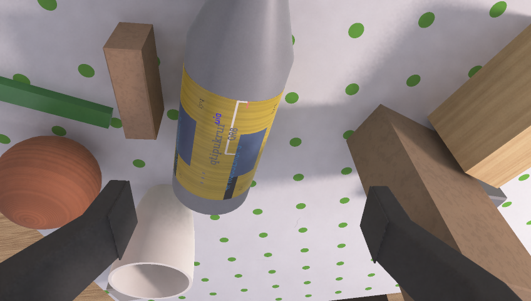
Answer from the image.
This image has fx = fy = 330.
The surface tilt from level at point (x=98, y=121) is 0°.
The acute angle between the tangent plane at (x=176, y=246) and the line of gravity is 2°.
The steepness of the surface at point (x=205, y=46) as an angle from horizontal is 47°.
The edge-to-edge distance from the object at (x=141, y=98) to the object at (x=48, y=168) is 3.6cm.
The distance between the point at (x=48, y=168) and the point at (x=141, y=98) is 6.9cm.
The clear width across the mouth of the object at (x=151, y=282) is 4.8cm.
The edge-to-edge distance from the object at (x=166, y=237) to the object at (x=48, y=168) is 2.7cm.
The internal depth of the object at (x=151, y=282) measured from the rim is 6.4cm.
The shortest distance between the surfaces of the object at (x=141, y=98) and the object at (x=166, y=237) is 6.5cm.
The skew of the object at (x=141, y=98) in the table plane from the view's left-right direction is 84°.
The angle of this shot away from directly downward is 44°.
